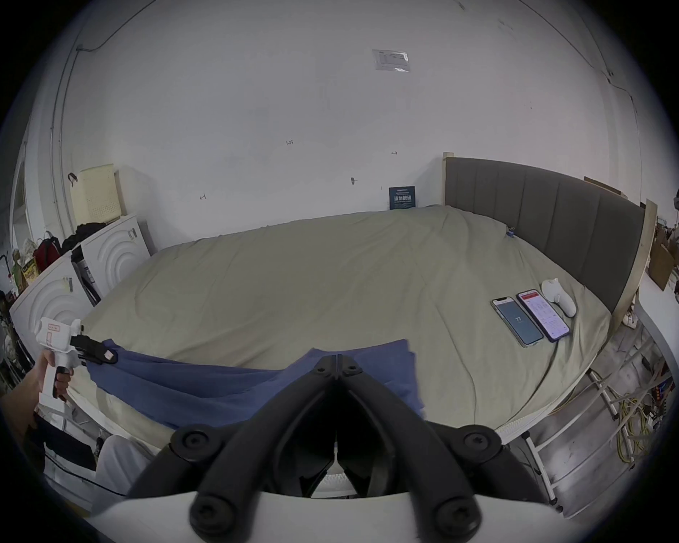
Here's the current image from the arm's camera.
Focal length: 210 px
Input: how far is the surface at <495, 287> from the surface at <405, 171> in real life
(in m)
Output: 0.979 metres or so.
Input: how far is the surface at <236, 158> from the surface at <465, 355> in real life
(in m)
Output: 1.389 metres or so.
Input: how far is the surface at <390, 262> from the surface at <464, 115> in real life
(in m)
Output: 1.277 metres or so.
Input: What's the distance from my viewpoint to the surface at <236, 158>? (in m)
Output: 1.019 metres, roughly.
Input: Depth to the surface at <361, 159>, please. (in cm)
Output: It's about 109.7 centimetres away.
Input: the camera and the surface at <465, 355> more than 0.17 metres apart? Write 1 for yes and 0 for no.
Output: 1
